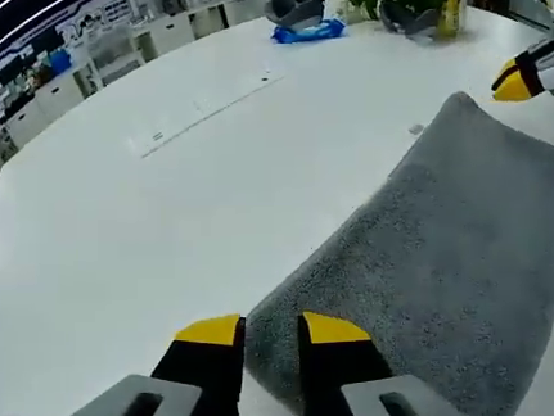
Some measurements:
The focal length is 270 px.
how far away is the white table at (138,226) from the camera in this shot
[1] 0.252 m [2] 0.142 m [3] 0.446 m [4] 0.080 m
1

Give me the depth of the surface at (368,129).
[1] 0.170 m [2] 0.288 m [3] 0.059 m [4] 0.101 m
2

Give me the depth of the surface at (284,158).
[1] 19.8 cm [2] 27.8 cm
2

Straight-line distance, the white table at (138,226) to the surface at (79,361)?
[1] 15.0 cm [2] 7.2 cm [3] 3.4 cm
1

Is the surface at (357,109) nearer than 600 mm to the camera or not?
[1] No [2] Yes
2

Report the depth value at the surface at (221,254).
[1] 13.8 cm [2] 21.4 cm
2

